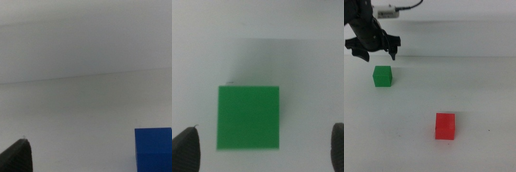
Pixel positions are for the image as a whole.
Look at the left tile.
Do you need to move left to be aligned with the blue cube located at (156, 153)?
no
In the approach direction, what's the distance between the fingertips and the blue cube located at (156, 153)? In metres, please. Round it.
0.14 m
